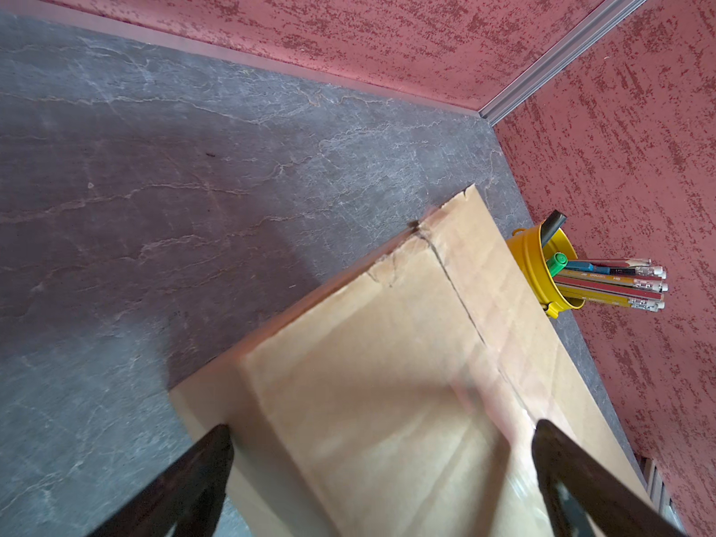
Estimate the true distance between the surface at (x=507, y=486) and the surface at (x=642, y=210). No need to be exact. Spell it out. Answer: twenty-four inches
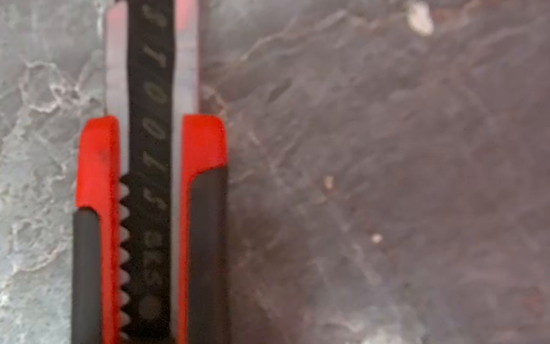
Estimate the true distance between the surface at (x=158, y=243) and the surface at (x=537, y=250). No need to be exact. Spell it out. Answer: three inches
